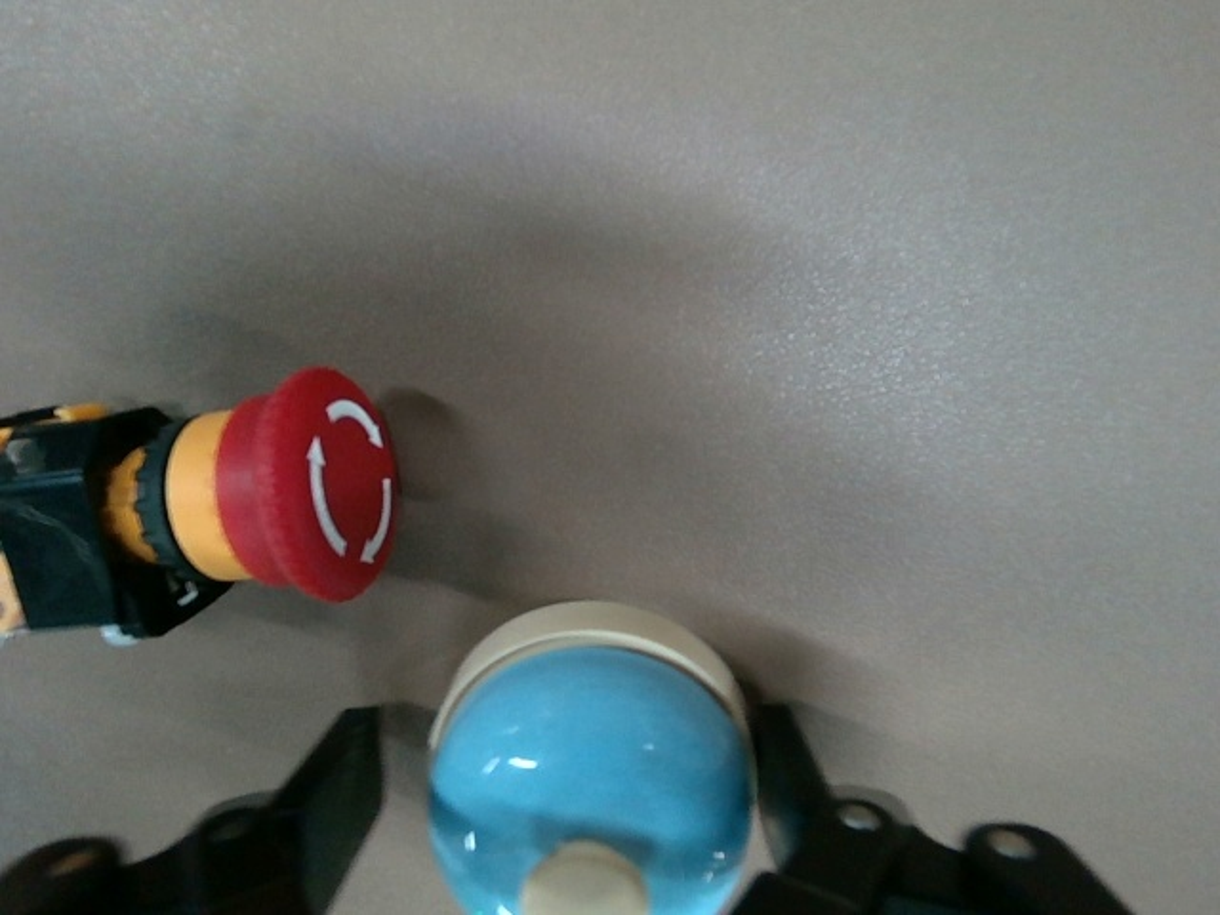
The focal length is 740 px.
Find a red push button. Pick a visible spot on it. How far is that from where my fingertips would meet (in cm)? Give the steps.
Where the fingertips would meet: pixel (565, 729), depth ≈ 16.4 cm
Red push button: pixel (307, 475), depth ≈ 11.1 cm
Forward = object depth - fingertip depth = 11.1 - 16.4 = -5.3 cm
Right of the fingertips ≈ -3.5 cm
Down from the fingertips ≈ -5.7 cm
Distance = √(forward² + right² + down²) = √((-5.3)² + (-3.5)² + (-5.7)²) = 8.5 cm
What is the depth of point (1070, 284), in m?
0.129
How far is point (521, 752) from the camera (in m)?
0.120
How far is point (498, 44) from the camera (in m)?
0.124
